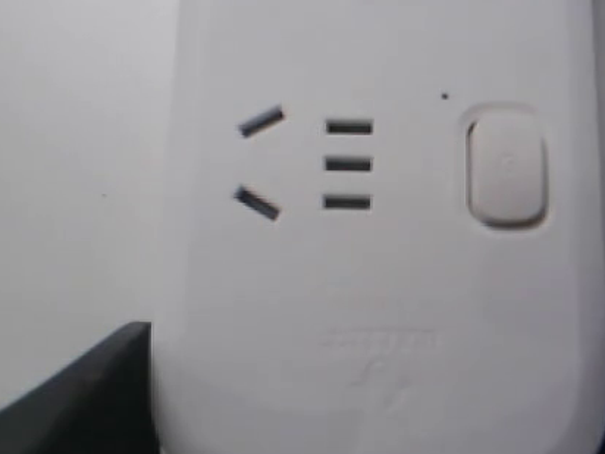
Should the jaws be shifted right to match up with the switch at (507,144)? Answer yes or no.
yes
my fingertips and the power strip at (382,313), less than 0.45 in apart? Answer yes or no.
no
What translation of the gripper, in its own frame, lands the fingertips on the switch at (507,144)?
0.8 in right / 1.6 in up / 0.3 in forward
